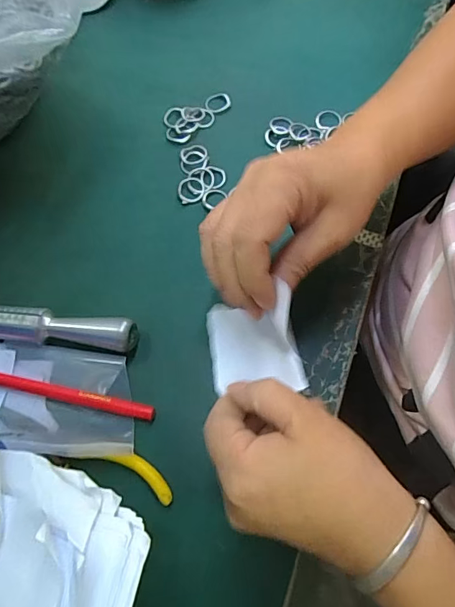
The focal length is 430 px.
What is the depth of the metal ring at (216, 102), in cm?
38.0
